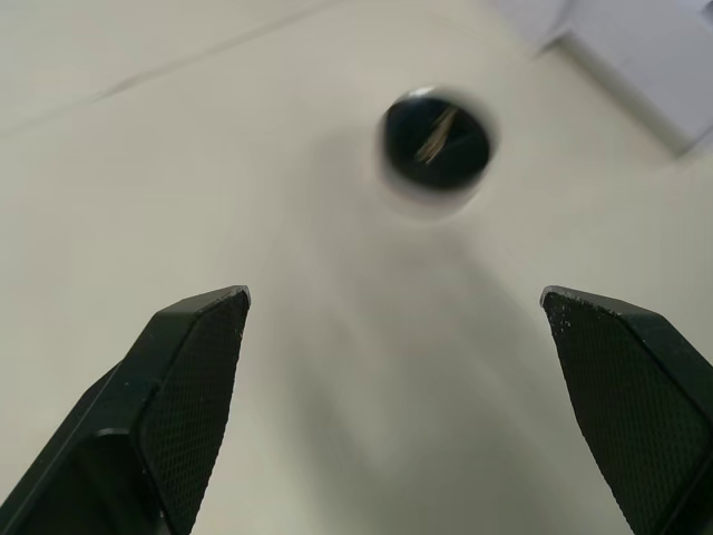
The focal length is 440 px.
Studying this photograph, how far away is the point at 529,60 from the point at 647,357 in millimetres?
232

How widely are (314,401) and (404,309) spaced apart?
0.172ft

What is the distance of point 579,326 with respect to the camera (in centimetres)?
8.7

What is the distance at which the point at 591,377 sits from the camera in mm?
82

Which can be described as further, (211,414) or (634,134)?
(634,134)

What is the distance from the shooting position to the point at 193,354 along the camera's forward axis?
70 millimetres

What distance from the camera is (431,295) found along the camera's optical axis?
0.185 meters

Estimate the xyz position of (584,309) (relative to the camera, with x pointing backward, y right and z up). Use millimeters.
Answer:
(-85, 45, -9)

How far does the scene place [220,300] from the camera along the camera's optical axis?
0.084 metres

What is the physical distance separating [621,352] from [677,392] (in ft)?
0.042

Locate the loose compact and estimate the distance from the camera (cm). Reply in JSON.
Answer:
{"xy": [438, 138], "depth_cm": 19.6}

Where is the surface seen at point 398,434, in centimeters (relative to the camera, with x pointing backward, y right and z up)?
(-15.2, 1.5, -5.9)

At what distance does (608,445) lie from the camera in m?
0.076

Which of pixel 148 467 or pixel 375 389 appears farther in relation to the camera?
pixel 375 389

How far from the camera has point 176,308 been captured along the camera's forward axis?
0.257 feet

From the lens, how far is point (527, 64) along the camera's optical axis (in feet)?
0.815

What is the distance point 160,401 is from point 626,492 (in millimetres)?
74

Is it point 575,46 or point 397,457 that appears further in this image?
point 575,46
